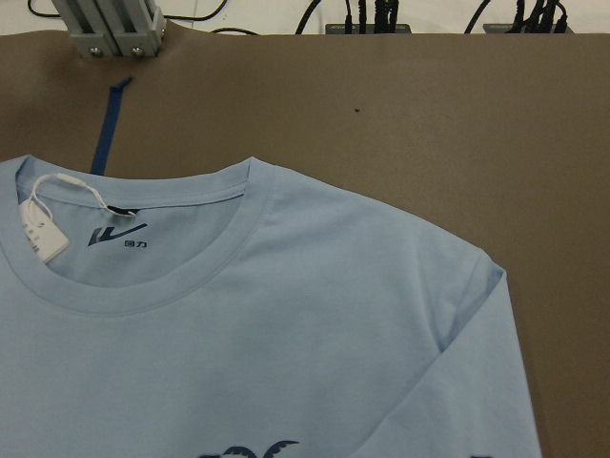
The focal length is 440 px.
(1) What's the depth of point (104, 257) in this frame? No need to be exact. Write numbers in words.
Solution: twenty-nine centimetres
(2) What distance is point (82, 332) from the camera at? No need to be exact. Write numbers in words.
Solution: twenty-seven centimetres
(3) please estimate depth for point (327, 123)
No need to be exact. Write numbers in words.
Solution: thirty-three centimetres
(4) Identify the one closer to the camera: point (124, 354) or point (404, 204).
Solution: point (124, 354)
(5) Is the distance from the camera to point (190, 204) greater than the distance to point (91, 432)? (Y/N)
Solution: Y
